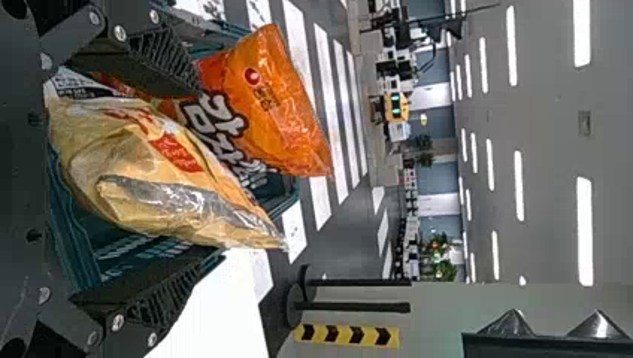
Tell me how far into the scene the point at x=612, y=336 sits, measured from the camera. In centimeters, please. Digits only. 141.0
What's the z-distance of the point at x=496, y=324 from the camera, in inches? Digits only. 62.5
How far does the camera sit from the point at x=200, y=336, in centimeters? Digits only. 45.1
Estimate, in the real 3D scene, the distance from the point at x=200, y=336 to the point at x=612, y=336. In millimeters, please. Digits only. 1808
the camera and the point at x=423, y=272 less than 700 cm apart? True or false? false
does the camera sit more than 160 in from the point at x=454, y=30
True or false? true
